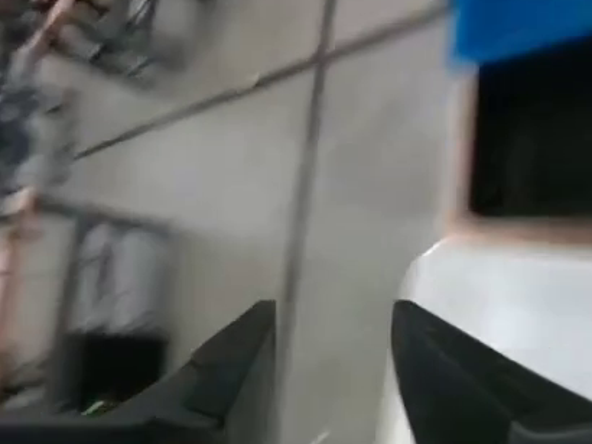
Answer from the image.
Where's the blue basket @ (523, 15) relative to the claw, left or right?
=> right
What is the vertical displacement of the blue basket from the gripper axis in the gripper's own frame, in millimetres? Digits only. Positive means down.
=> -93
How far ahead of your fingertips is the blue basket, counting only the way the gripper faces, in millimetres? Digits only.
=> 255
